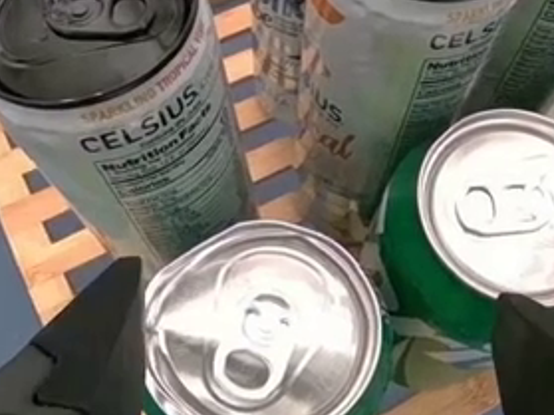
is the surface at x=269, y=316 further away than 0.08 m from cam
Yes.
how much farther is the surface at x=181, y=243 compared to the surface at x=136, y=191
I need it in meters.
0.032
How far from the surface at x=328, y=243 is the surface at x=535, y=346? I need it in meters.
0.068
